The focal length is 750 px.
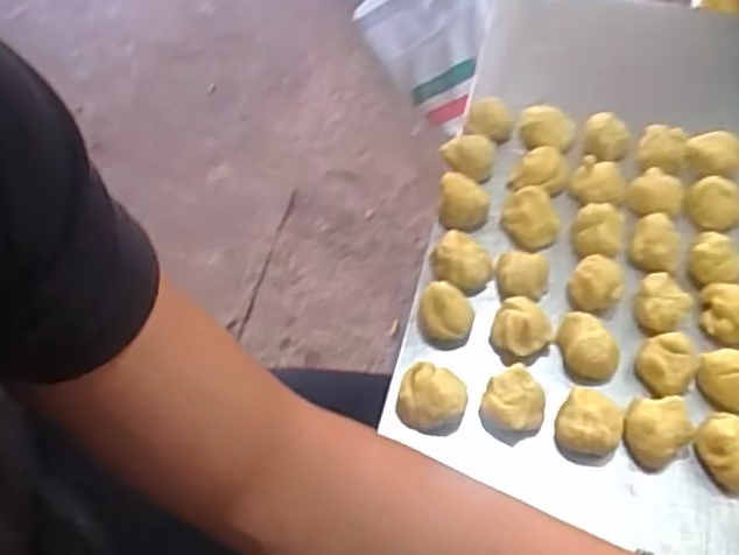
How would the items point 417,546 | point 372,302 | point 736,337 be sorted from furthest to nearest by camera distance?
point 372,302
point 736,337
point 417,546

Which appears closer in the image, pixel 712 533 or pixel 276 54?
pixel 712 533

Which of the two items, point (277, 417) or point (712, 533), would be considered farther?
point (712, 533)

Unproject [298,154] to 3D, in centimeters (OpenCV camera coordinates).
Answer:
(-15.4, -26.9, 164.8)

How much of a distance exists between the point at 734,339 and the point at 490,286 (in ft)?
0.567

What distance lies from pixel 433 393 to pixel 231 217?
1.088 meters

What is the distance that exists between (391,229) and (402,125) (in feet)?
0.935

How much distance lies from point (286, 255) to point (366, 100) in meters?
0.428

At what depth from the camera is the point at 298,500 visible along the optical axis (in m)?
0.383

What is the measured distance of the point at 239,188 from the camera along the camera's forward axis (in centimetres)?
151.8

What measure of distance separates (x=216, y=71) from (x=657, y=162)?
4.091ft

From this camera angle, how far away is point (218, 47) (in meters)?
1.692

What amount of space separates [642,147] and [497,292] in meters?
0.192

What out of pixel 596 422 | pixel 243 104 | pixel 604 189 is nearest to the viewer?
pixel 596 422

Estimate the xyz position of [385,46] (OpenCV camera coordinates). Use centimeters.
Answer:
(2.1, -31.2, 101.7)

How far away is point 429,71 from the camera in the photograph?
39.33 inches

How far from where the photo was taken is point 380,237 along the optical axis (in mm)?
1530

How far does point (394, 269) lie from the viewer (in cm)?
148.0

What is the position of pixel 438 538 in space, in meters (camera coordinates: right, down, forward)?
(0.035, 0.133, 0.383)

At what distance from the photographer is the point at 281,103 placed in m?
1.645

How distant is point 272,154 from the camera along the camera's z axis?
163.8 centimetres

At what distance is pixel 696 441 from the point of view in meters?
0.481

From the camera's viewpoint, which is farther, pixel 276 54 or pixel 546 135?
pixel 276 54
